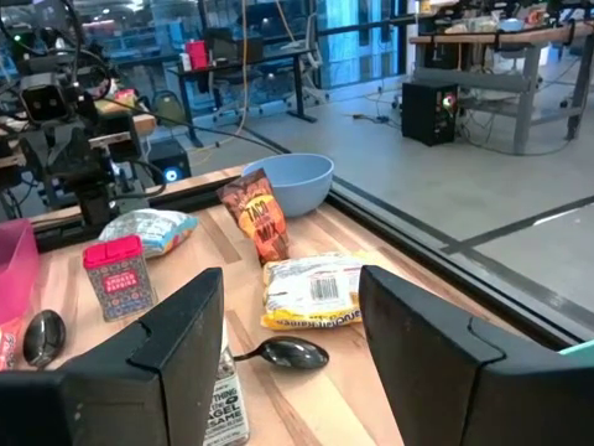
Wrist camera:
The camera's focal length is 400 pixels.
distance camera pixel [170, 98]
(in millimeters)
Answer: around 4087 millimeters
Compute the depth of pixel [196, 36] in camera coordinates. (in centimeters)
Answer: around 420.4 centimeters
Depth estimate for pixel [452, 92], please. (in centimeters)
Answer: around 334.2 centimeters
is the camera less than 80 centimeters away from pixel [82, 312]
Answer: yes
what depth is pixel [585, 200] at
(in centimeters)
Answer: around 247.1 centimeters
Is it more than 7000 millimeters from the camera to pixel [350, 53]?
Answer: no
